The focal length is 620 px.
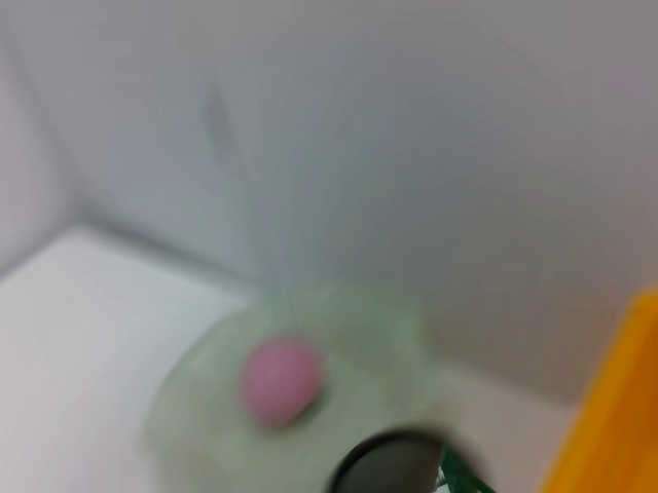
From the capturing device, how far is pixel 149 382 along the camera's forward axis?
1.903ft

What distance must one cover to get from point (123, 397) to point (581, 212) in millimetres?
431

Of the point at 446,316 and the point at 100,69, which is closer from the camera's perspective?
the point at 446,316

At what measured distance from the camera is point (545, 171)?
33.6 centimetres

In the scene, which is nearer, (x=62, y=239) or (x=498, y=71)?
(x=498, y=71)

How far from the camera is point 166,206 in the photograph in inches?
26.17

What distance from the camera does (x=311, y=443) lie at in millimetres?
474

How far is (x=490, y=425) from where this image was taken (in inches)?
17.85

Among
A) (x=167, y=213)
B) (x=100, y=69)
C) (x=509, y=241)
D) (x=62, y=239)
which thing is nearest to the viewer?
(x=509, y=241)

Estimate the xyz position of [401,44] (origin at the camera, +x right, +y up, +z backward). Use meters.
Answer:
(0.036, 0.111, -0.340)

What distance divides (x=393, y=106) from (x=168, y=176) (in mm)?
318

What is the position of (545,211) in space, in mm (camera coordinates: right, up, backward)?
(118, 21, -353)

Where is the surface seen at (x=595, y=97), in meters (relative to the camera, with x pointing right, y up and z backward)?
(0.123, 0.072, -0.297)

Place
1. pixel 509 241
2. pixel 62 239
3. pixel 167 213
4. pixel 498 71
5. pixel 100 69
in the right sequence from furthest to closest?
pixel 62 239 > pixel 167 213 > pixel 100 69 > pixel 509 241 > pixel 498 71

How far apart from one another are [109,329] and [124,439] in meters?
0.159

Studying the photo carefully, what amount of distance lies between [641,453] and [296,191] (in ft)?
0.969

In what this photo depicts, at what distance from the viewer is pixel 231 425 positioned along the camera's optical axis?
0.501 metres

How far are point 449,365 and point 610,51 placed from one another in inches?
11.42

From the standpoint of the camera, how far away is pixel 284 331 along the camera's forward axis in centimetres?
52.9

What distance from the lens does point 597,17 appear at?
275mm

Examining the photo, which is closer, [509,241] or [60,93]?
[509,241]

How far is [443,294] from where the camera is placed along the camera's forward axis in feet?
1.493

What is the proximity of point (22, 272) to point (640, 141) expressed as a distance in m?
0.743
